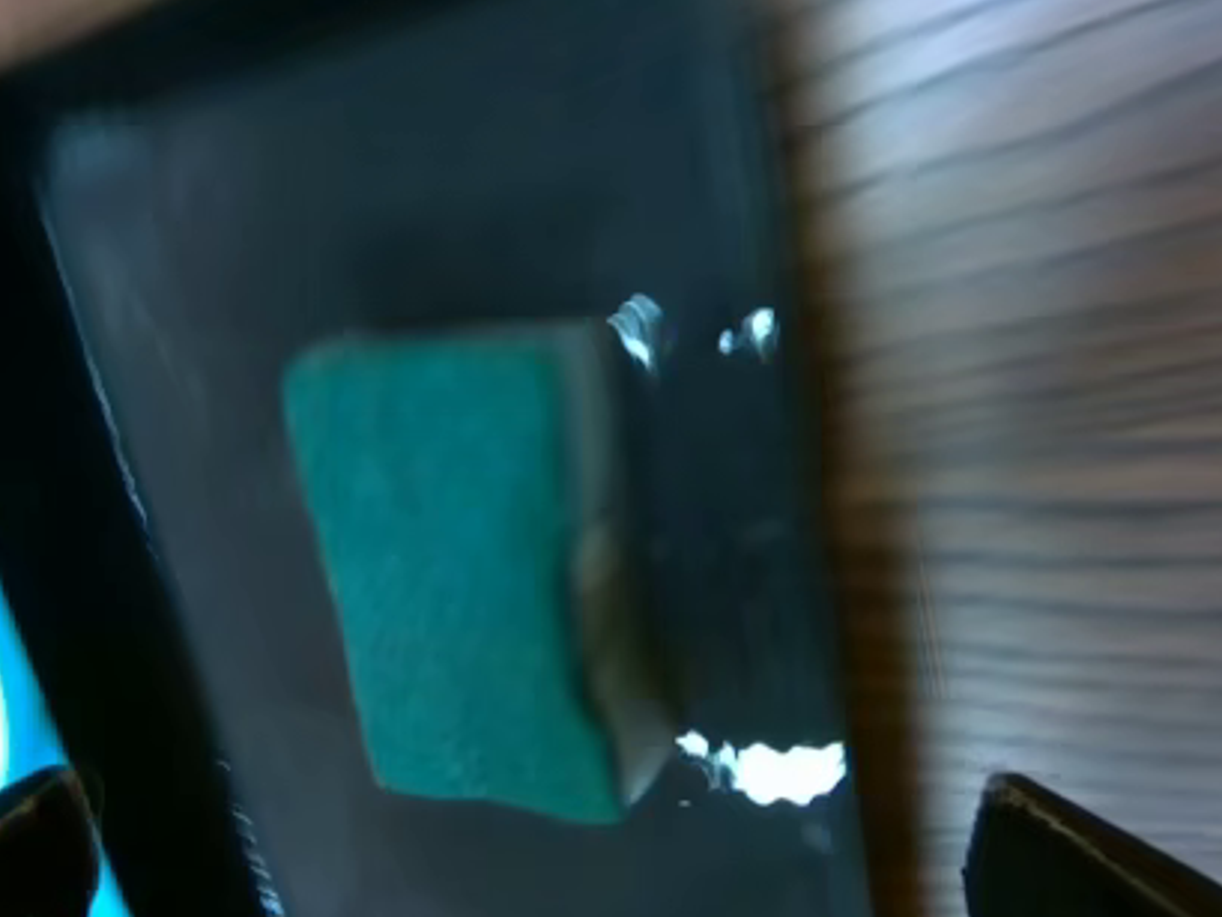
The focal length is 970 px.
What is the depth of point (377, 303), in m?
0.19
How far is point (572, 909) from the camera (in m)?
0.23
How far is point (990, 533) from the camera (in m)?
0.16
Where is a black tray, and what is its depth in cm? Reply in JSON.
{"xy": [419, 129], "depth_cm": 17.8}
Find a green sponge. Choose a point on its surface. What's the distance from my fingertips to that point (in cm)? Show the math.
Where the fingertips would meet: at (524, 824), depth ≈ 9.5 cm
Green sponge: at (452, 437), depth ≈ 16.1 cm
Ahead = object depth − fingertip depth = 16.1 − 9.5 = 6.6 cm
Right of the fingertips ≈ -1.2 cm
Down from the fingertips ≈ -4.0 cm
Total distance = √(ahead² + right² + down²) = √(6.6² + (-1.2)² + (-4.0)²) = 7.8 cm
